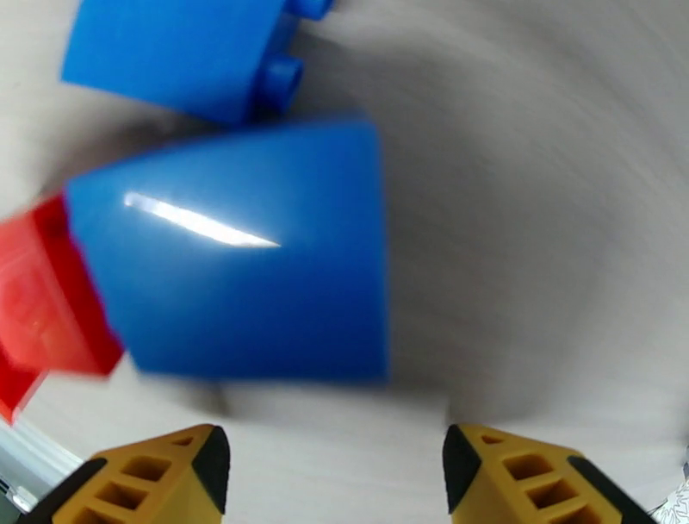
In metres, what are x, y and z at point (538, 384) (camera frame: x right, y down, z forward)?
(0.056, 0.033, 0.087)

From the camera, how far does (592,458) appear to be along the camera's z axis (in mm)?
111

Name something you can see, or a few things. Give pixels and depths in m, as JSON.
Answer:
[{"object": "blue brick", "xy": [241, 267], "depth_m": 0.038}]

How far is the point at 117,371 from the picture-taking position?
9.4 cm

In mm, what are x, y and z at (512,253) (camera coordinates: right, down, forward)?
(35, -3, 69)

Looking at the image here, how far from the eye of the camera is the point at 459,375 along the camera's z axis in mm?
85

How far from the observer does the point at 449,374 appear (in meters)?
0.09

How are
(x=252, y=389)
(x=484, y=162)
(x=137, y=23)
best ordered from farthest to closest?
(x=252, y=389) → (x=484, y=162) → (x=137, y=23)

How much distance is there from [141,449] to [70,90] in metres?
0.09

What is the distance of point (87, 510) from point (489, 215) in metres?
0.10

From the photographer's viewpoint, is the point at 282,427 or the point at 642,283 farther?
the point at 282,427

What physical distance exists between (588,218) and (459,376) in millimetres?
50

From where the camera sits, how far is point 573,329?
78 millimetres

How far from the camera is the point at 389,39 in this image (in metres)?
0.05

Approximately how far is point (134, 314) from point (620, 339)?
0.12 m

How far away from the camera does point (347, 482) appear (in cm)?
11.3

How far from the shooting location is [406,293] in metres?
0.07

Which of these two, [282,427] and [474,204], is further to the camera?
[282,427]
